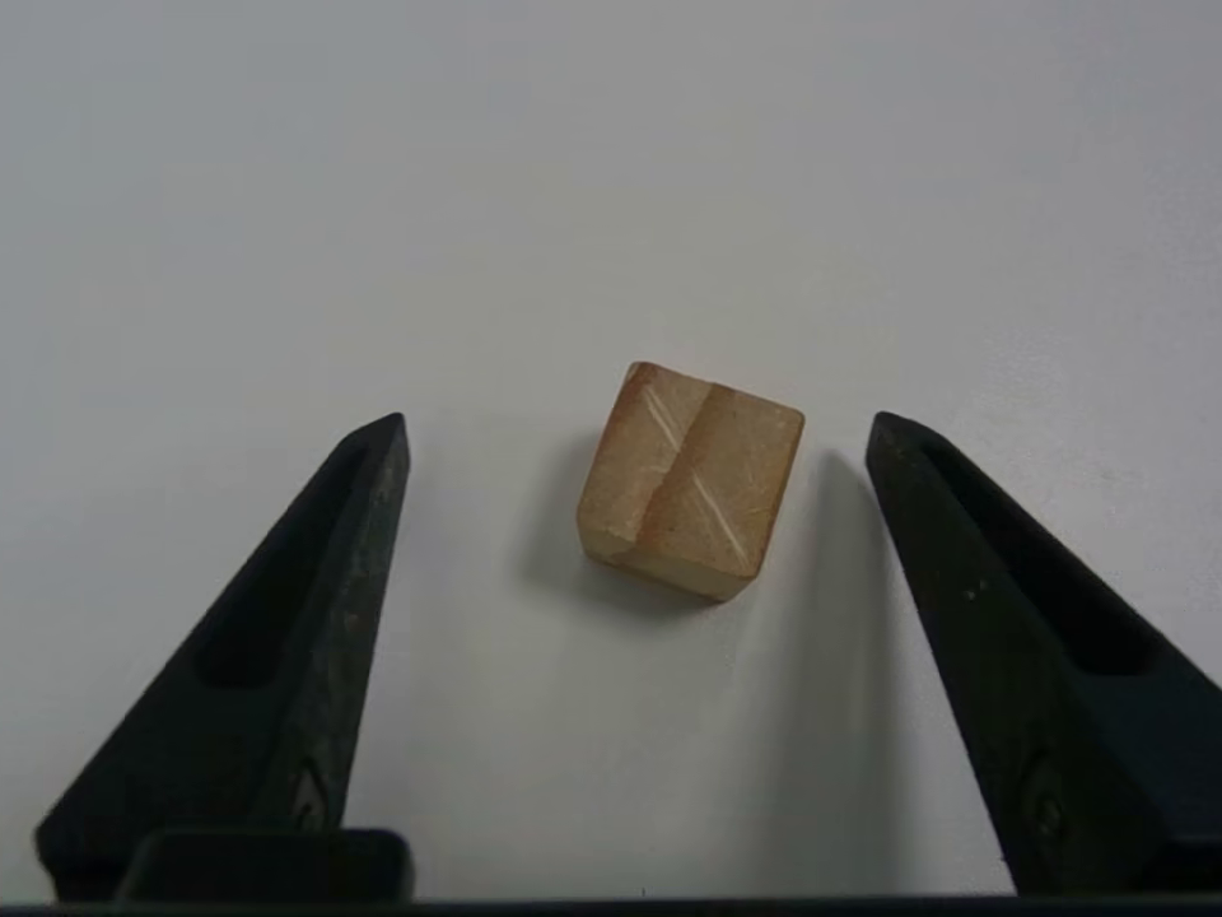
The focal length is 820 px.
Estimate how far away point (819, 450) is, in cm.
13.9
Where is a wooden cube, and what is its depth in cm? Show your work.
Location: (700, 441)
Edges: (597, 452), (776, 512)
Apparent size = sqrt((776 - 597)^2 + (512 - 452)^2) = 189 px
True size: about 2.6 cm
Distance = focal length * true size / apparent size = 820 * 2.6 / 189 = 11.3 cm
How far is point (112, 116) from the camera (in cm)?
17.3
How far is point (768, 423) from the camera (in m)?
0.114
